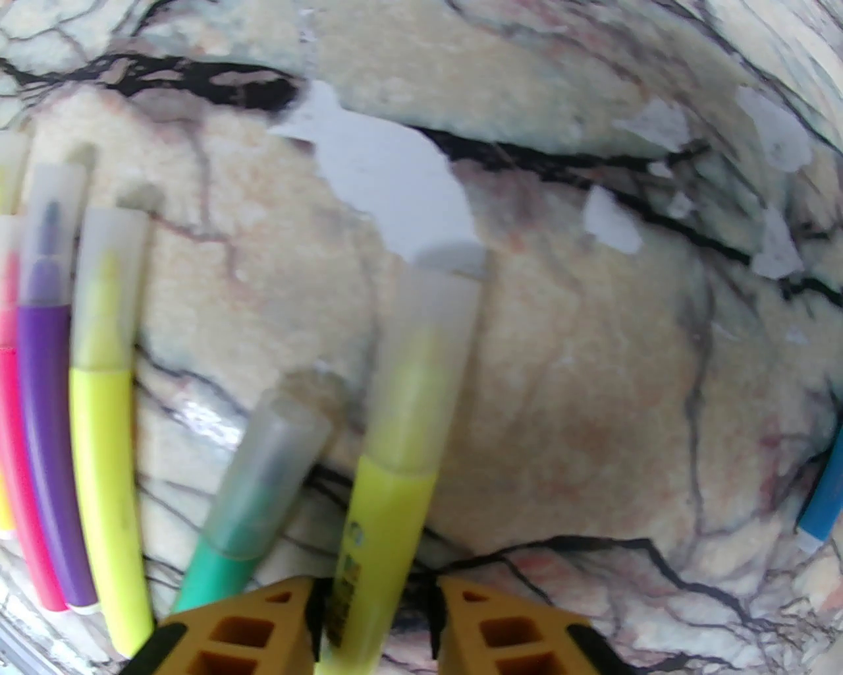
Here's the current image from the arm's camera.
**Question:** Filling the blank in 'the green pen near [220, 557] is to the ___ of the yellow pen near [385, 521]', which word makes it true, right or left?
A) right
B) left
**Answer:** B) left

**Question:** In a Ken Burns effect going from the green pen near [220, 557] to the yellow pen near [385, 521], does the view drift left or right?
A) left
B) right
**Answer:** B) right

